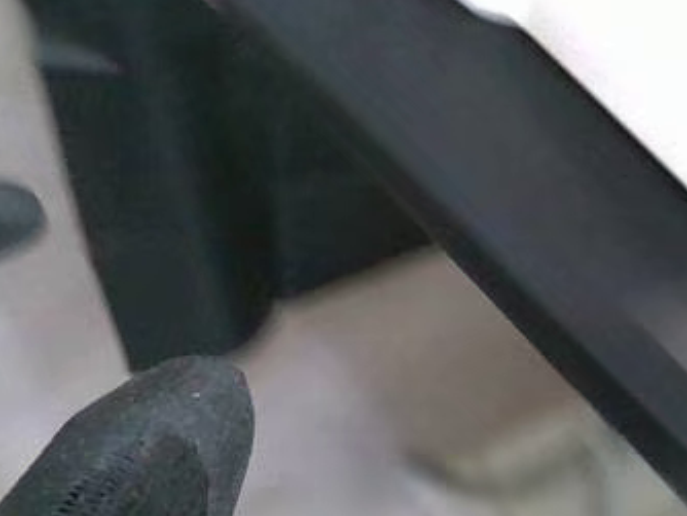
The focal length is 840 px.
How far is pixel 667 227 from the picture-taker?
306mm

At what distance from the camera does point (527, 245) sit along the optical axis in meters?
0.300

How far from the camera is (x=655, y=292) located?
0.283 meters

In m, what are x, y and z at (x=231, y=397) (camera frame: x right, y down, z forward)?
(-0.012, 0.016, 0.097)

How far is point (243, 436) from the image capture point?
0.323 feet

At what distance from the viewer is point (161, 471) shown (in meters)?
0.077

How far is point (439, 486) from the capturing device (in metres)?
0.998

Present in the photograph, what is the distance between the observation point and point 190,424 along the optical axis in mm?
85

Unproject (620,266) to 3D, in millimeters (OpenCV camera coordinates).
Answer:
(101, 3, 294)

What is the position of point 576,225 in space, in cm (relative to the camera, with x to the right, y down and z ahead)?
(8.9, -1.3, 31.0)

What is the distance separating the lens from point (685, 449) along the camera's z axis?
0.233m

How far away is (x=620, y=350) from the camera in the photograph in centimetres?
26.2
